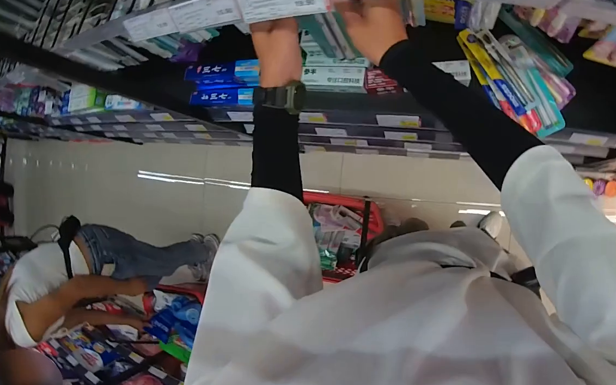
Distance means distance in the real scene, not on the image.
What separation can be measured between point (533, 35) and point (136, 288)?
1.479 meters

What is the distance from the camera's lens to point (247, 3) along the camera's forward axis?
306 mm

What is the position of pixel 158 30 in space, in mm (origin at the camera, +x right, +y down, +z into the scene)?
(-210, -200, 373)

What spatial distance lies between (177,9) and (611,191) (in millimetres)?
1561

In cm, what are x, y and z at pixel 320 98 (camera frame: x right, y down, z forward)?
(2.5, -21.5, 75.8)

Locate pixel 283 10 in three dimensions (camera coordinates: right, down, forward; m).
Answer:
(-0.033, -0.180, 0.304)

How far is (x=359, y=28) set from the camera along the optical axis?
1.109 ft

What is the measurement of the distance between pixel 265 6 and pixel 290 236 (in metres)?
0.261

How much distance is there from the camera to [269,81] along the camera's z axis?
1.279 ft

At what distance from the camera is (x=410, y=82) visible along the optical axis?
724 millimetres

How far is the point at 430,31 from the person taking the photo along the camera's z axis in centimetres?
64.6

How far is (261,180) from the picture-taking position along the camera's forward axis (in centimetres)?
43.4

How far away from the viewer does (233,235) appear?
0.431 m

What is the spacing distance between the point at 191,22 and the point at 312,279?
0.355m

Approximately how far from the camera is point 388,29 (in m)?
0.332

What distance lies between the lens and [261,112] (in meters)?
0.403
